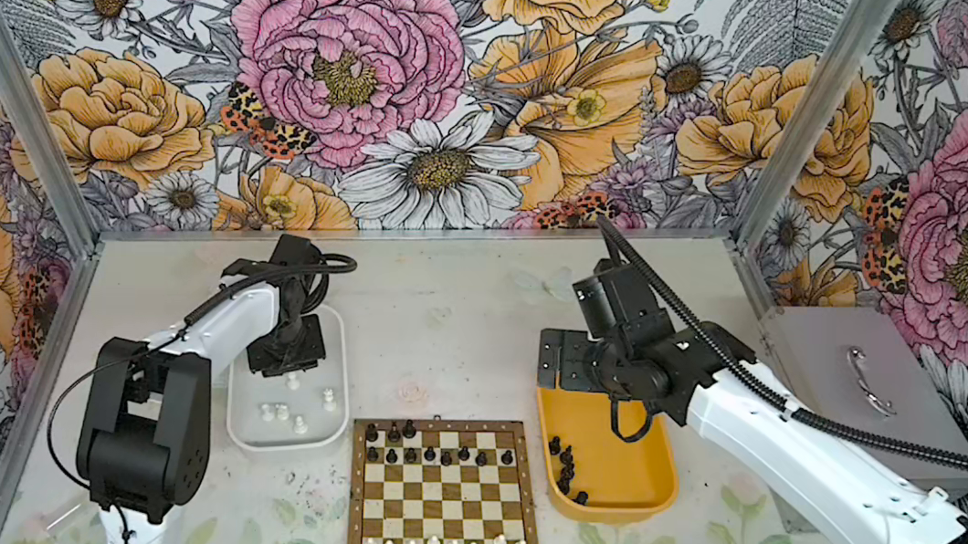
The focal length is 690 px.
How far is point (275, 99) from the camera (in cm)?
108.0
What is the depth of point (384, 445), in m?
0.961
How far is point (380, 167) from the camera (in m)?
1.177
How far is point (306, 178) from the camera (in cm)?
119.4
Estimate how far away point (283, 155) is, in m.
1.162
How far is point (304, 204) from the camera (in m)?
1.242
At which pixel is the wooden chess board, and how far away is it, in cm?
(416, 484), 92.0 cm
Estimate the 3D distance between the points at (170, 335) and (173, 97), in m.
0.597
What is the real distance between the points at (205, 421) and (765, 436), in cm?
44.0
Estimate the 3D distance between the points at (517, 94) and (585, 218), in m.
0.313
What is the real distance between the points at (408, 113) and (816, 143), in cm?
65.0
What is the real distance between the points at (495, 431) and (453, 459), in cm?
7.6
